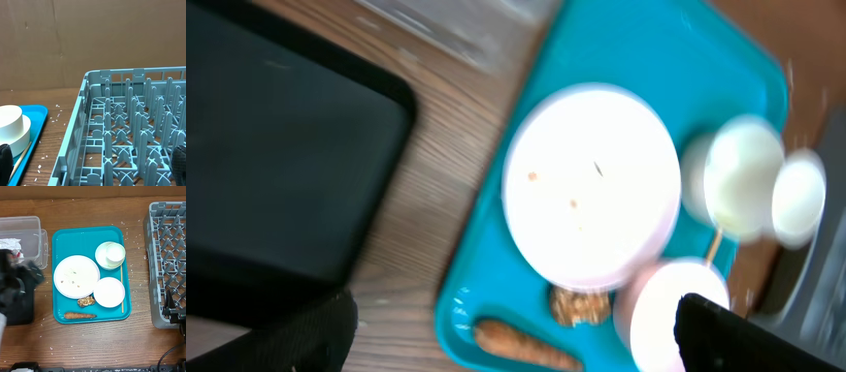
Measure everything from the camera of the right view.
Operator: The plate at pixel [590, 187]: how far in front of the fingers, along the direction the hand points (inches)? A rough figure will do.
Robot: 9
Operator: Estimate how far from the lens the black tray at pixel [279, 155] is. Measure in inches. A rough figure will do.
Robot: 9
Operator: In the left-right direction, how far is the plate at pixel [590, 187] from the fingers (inches)? A rough figure will do. Count right as positive.
Robot: 3
